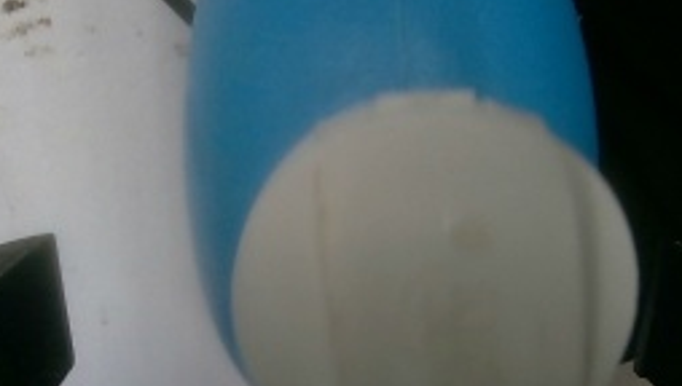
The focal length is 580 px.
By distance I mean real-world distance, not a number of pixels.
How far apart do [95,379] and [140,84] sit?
0.527ft

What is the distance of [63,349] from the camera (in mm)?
112

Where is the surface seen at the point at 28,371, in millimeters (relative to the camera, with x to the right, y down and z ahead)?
(-57, 32, 99)

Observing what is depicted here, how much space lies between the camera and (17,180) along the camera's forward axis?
0.277 meters

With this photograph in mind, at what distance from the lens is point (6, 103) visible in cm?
26.9

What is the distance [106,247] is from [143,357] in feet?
0.207

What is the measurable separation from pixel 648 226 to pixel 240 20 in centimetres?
35.6

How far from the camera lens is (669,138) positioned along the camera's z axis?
35.9 centimetres

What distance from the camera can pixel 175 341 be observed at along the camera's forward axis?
0.295 m

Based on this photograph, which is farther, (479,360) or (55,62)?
(55,62)

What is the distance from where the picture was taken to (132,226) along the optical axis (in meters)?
0.282

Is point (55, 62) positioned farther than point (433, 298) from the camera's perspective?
Yes

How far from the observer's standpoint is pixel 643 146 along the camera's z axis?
1.185ft

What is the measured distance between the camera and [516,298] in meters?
0.050

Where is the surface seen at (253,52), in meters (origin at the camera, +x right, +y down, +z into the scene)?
(-0.011, -0.017, 0.071)

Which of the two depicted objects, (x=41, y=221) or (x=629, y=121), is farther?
(x=629, y=121)

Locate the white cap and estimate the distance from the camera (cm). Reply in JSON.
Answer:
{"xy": [433, 304], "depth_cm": 4.9}

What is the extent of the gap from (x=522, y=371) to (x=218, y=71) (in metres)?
0.049
